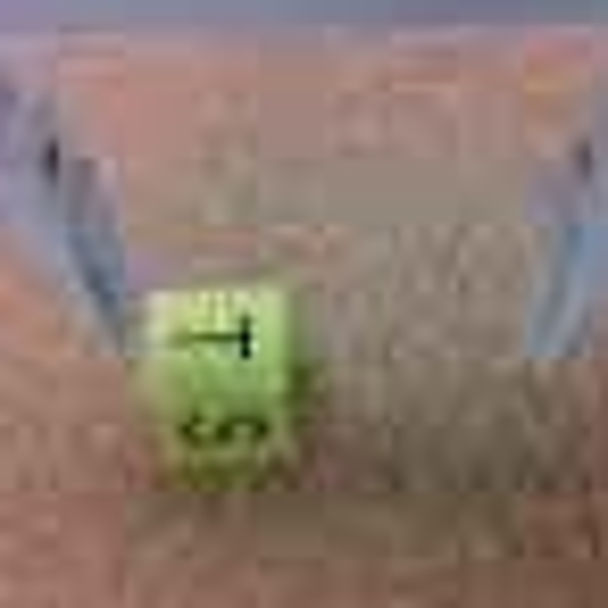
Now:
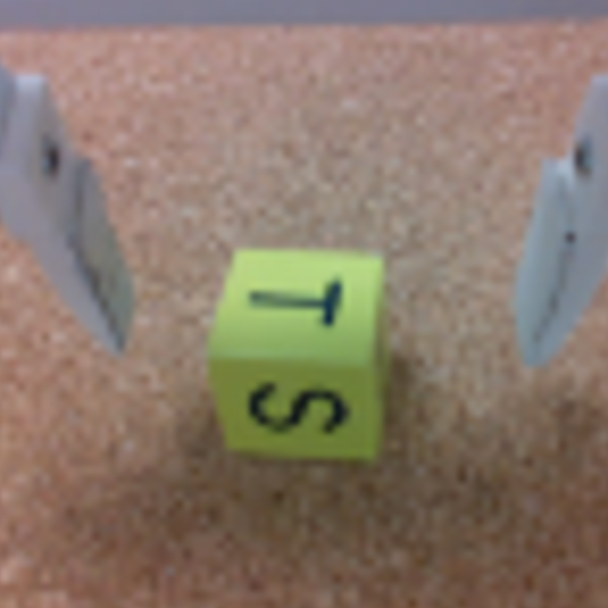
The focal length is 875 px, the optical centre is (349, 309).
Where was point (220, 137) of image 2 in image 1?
[106, 153]
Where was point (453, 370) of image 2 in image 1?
[346, 369]
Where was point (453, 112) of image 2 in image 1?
[322, 114]
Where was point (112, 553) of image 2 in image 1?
[76, 571]
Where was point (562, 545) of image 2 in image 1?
[450, 514]
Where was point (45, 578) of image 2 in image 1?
[21, 598]
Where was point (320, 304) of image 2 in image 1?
[237, 337]
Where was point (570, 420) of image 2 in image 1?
[449, 405]
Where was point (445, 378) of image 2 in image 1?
[340, 378]
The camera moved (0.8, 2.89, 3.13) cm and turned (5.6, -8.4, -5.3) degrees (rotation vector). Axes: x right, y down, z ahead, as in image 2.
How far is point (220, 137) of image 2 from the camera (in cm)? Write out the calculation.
In image 1: (106, 153)
Lens distortion: small
Corrected for the turn = (106, 153) rotated by (-5.6, 8.4, 5.3) degrees = (253, 228)
Disparity in y = 228 − 137 = 91 px
Pixels from centre = 228 − 309 = -81 px
Depth = (focal length × move down − pixels from centre × move ahead) ÷ disparity = (875 × 2.89 − (-81) × 3.13) ÷ 91 = (2528.75 − (-253.53)) ÷ 91 = 2782.28 ÷ 91 = 30.6 cm
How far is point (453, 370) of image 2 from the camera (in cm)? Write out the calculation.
In image 1: (346, 369)
Lens distortion: small
Corrected for the turn = (346, 369) rotated by (-5.6, 8.4, 5.3) degrees = (466, 462)
Disparity in y = 462 − 370 = 92 px
Pixels from centre = 462 − 309 = 153 px
Depth = (focal length × move down − pixels from centre × move ahead) ÷ disparity = (875 × 2.89 − 153 × 3.13) ÷ 92 = (2528.75 − 478.89) ÷ 92 = 2049.86 ÷ 92 = 22.3 cm
